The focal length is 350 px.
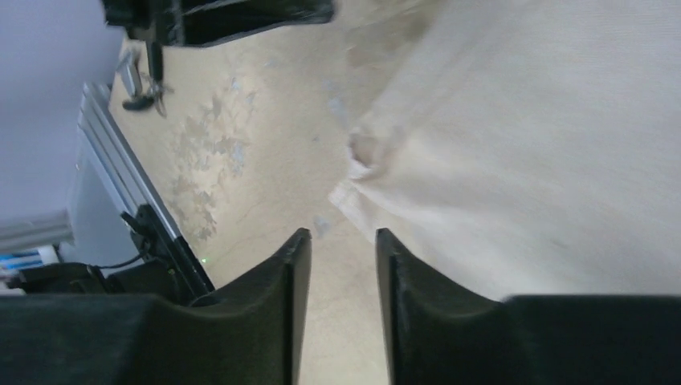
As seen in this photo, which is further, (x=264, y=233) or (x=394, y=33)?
(x=264, y=233)

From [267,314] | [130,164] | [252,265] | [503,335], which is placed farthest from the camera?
[130,164]

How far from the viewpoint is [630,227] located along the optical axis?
159 mm

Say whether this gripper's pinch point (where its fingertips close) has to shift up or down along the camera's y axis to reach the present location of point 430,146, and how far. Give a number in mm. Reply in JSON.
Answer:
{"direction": "up", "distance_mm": 46}

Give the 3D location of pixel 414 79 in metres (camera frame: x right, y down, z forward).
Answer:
(0.040, -0.071, 0.207)

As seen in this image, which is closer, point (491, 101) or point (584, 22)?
point (584, 22)

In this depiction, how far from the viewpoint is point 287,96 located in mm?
270

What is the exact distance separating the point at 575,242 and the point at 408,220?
9.3 cm

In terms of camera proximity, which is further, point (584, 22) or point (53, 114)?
point (53, 114)

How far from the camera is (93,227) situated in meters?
0.567

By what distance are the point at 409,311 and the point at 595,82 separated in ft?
0.485

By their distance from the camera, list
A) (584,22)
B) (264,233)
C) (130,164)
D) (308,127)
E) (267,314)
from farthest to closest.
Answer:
(130,164) > (264,233) > (308,127) > (584,22) > (267,314)

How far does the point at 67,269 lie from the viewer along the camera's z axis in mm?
327

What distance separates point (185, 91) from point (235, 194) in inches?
4.72

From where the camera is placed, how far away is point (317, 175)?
267mm

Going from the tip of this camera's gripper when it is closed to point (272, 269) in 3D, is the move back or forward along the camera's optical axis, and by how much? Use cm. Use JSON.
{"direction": "back", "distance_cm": 5.2}

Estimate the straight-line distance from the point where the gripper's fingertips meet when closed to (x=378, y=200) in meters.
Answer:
0.092

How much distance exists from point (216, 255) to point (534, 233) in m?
0.308

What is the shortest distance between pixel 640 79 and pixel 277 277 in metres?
0.171

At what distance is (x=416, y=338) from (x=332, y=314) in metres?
0.225

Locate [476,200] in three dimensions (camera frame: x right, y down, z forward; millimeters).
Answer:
(74, 1, 199)

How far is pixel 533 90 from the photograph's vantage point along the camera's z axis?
0.172 metres

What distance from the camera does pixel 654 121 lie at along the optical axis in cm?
14.8

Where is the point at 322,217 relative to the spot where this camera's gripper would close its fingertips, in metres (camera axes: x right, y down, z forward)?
(-0.018, 0.000, 0.122)

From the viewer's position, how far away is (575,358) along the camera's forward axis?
0.031 metres

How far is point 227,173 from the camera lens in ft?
1.095

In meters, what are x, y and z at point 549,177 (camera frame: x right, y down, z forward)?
(0.103, -0.011, 0.175)
